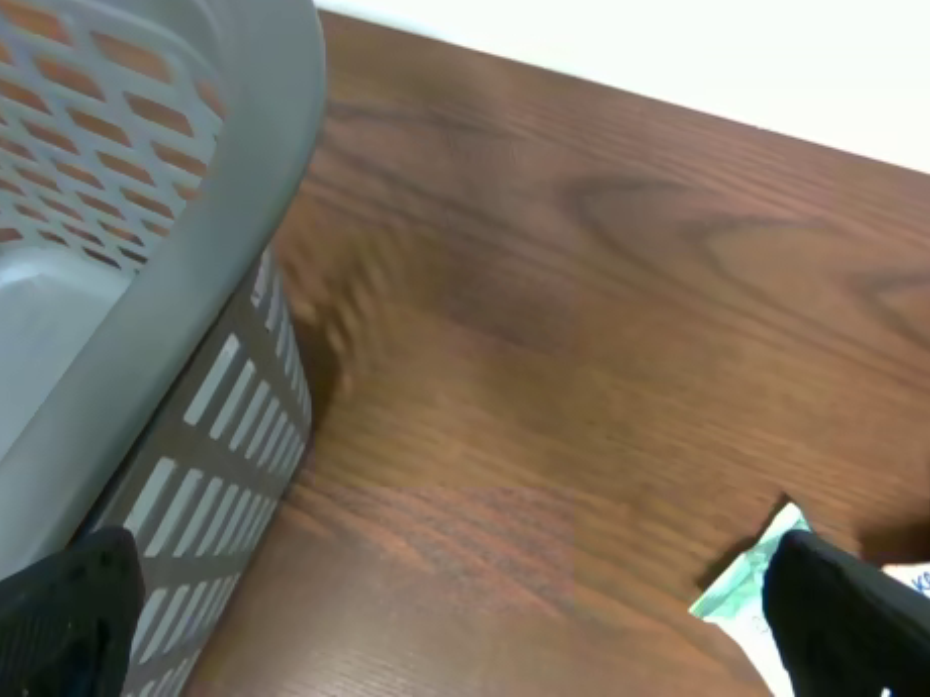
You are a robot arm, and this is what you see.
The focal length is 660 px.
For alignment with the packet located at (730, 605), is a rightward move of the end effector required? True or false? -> True
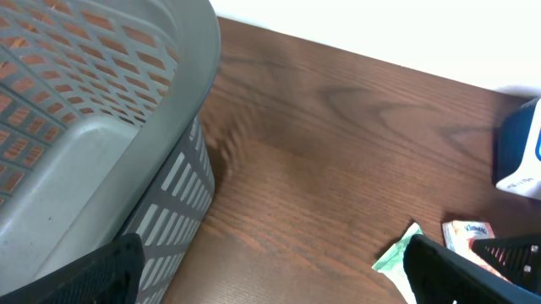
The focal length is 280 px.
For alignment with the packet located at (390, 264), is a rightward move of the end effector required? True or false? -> True
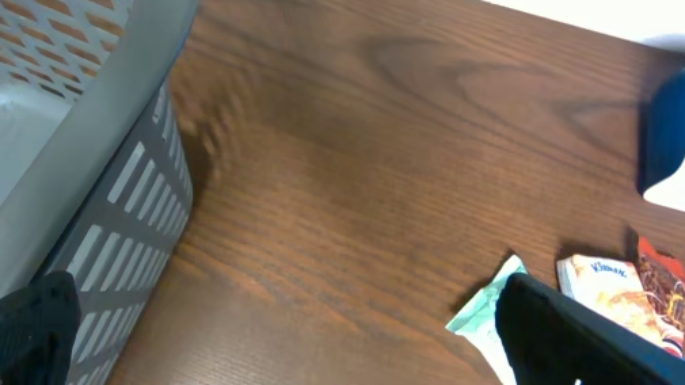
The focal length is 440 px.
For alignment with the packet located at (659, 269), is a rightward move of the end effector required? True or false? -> True
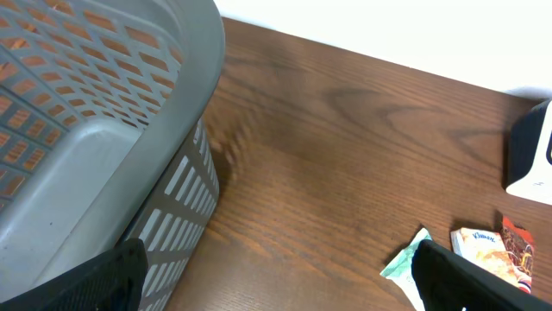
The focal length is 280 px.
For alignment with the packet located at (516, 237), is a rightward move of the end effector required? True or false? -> True
